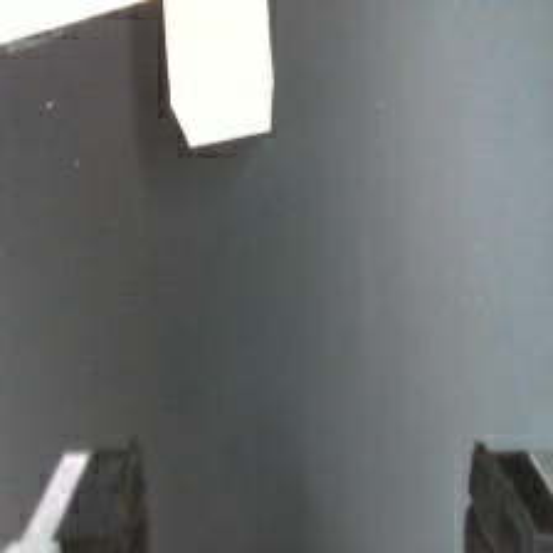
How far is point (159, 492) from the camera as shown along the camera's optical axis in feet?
0.464

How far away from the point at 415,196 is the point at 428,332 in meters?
0.030

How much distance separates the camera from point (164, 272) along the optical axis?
14.4cm

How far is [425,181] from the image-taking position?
0.151 meters

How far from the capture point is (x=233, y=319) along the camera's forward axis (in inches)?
5.71

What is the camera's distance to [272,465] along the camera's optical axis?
0.144 metres

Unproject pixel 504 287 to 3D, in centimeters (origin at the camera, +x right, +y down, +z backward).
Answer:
(8.7, 0.3, -15.2)

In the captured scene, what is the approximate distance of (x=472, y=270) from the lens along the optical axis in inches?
5.96

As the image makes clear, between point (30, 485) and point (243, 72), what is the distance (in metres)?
0.111

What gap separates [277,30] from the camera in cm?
15.0

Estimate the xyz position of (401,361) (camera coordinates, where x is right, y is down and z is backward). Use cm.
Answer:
(4.6, 1.9, -14.9)

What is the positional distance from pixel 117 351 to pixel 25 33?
0.244ft

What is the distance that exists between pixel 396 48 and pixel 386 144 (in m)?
0.022

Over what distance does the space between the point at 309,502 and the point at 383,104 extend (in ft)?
0.294

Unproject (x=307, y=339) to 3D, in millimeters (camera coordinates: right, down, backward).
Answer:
(10, 14, -147)

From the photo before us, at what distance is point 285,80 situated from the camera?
14.9 cm

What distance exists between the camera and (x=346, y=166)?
150 mm

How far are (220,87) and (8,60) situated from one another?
8.6 centimetres
